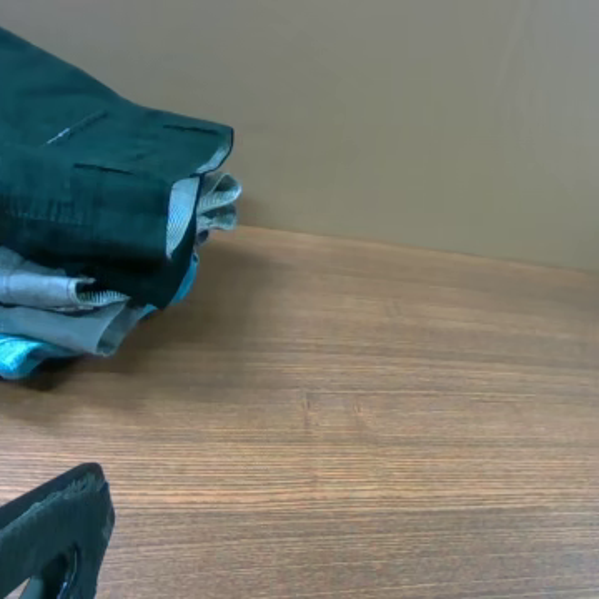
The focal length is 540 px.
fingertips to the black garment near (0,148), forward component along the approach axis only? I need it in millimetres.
Around 223 millimetres to go.
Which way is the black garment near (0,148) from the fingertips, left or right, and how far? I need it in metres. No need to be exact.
Looks like 0.20 metres left.
